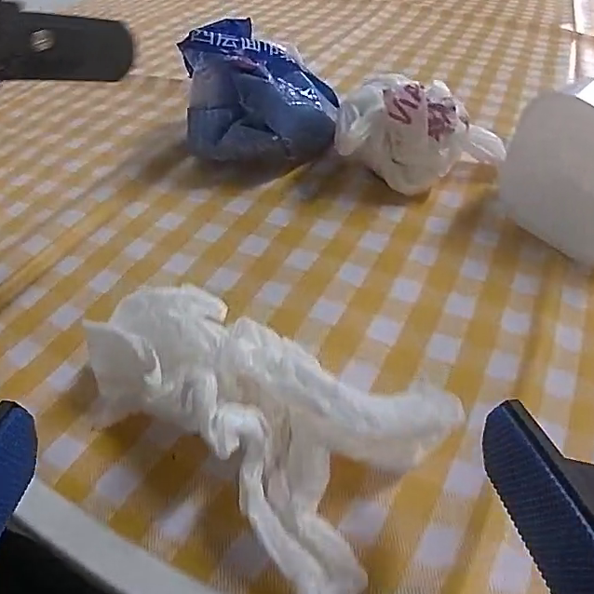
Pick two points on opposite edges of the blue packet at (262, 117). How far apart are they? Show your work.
Actual size ≈ 5.8 cm
Edges: (255, 39), (266, 162)
Size in the image = √((266 − 255)² + (162 − 39)²) = 123 px
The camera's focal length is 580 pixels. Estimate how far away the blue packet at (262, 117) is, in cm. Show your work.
Distance from the camera = focal length × actual size / size in the image = 580 × 5.8 / 123 = 27.3 cm
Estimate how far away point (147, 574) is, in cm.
12.9
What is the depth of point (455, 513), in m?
0.136
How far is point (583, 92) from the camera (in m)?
0.193
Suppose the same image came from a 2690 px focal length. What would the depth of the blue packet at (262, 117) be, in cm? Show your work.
Distance from the camera = focal length × actual size / size in the image = 2690 × 5.8 / 123 = 126.8 cm
